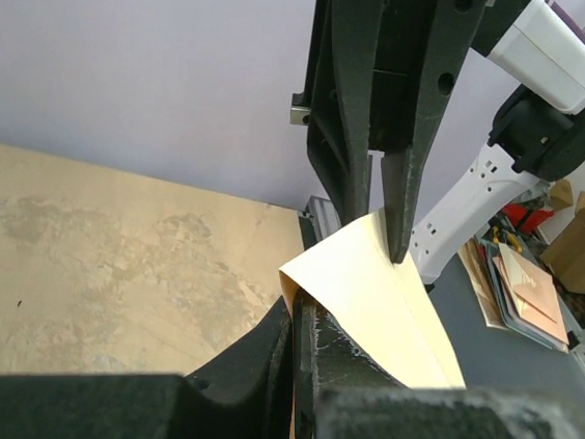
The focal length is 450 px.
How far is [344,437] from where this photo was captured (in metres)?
0.031

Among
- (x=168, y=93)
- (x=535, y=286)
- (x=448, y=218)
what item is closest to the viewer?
(x=448, y=218)

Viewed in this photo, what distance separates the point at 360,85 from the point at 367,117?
0.046 feet

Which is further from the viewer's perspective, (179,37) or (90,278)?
(179,37)

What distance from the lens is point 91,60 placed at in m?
0.666

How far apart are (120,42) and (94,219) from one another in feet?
0.837

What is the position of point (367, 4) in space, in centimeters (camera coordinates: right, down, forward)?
(3.1, -8.7, 17.9)

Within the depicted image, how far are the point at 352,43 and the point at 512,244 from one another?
0.999 metres

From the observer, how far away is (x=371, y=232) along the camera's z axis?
0.192 meters

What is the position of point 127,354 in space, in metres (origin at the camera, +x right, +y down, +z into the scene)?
(-0.189, 0.155, 0.526)

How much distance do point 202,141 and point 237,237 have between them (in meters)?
0.175

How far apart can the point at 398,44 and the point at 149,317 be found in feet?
1.582

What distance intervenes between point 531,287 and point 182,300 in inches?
27.24

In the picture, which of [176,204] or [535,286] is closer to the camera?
[176,204]

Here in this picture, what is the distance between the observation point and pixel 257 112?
0.744m

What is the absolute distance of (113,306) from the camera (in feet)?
1.854

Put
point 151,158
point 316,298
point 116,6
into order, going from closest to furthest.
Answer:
point 316,298 < point 116,6 < point 151,158

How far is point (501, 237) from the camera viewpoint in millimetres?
1034

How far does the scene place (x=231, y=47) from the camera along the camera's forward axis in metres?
0.670

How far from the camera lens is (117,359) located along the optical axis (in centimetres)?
51.8

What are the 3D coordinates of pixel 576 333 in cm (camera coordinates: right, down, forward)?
(58.2, 23.4, 86.5)

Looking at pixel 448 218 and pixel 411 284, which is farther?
pixel 448 218

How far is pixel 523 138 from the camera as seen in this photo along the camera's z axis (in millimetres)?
471
